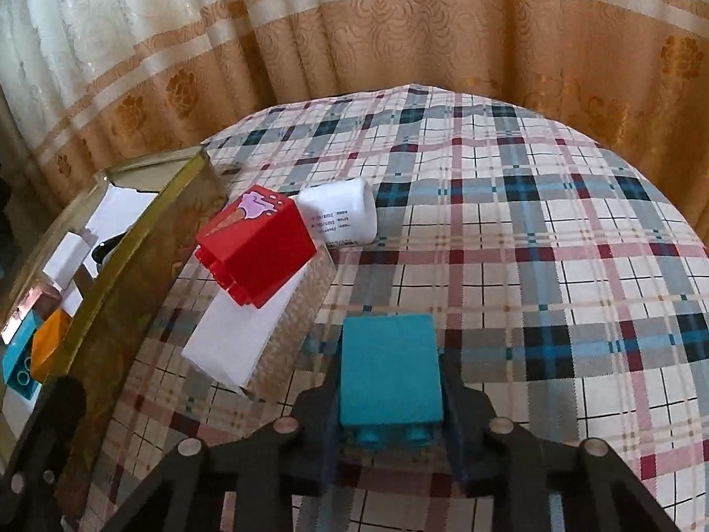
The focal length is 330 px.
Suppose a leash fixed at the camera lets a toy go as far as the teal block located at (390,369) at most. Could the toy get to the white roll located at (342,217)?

No.

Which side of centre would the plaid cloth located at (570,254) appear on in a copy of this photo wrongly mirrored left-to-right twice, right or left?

Right.

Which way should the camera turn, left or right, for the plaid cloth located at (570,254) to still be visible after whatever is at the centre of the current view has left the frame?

Right.

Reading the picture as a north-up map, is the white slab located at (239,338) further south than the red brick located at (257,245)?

Yes.

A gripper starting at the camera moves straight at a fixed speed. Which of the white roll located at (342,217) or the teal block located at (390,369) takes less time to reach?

The teal block.

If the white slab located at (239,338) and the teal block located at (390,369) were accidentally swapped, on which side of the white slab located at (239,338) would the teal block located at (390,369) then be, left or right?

Left.

